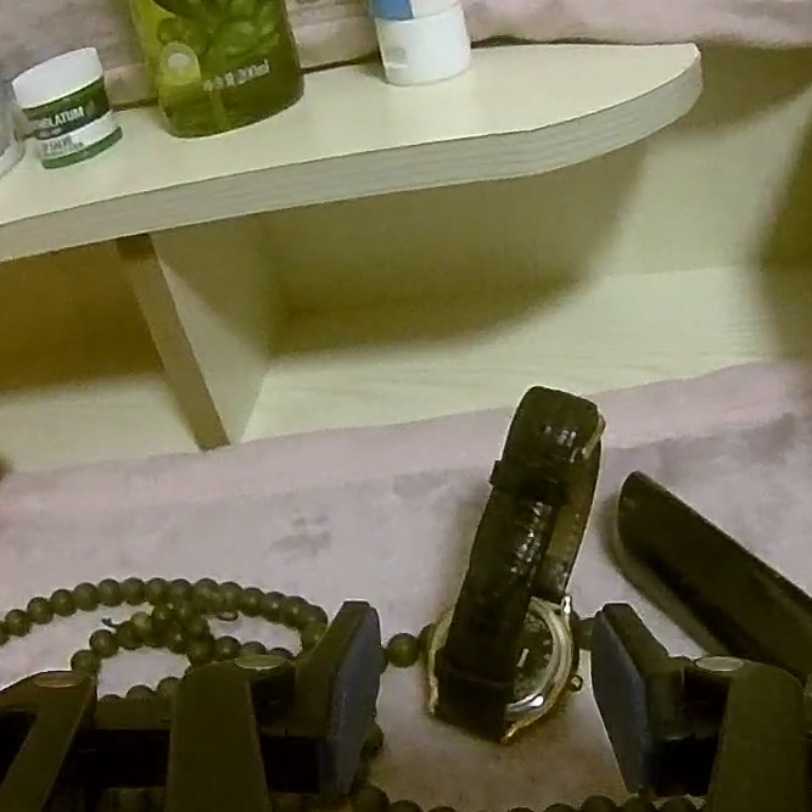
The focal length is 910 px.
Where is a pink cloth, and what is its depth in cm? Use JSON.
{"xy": [269, 491], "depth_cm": 27.9}
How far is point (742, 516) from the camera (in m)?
0.24
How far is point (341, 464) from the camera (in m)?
0.28
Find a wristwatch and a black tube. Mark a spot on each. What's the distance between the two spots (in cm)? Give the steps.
Wristwatch: at (519, 600), depth ≈ 18.9 cm
Black tube: at (732, 576), depth ≈ 20.4 cm
Difference in the image plane ≈ 5.0 cm
Depth difference = 20.4 - 18.9 = 1.5 cm
Total distance = √(difference in the image plane² + depth difference²) = √(5.0² + 1.5²) = 5.2 cm
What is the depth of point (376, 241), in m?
0.35
